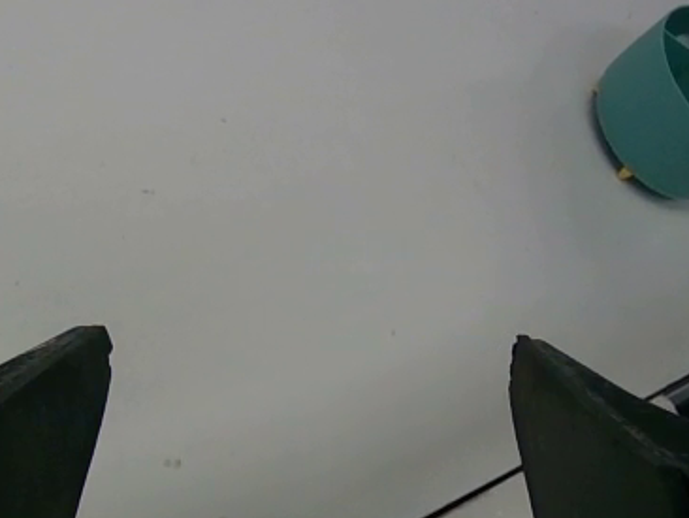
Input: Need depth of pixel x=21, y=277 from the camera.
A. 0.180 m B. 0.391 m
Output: B
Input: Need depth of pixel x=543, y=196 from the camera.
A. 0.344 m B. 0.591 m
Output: B
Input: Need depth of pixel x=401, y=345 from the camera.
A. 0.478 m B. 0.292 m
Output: A
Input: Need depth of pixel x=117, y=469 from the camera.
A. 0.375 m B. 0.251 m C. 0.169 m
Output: A
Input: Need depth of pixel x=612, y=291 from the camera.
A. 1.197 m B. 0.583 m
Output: B
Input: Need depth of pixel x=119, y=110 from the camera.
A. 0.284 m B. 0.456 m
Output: B
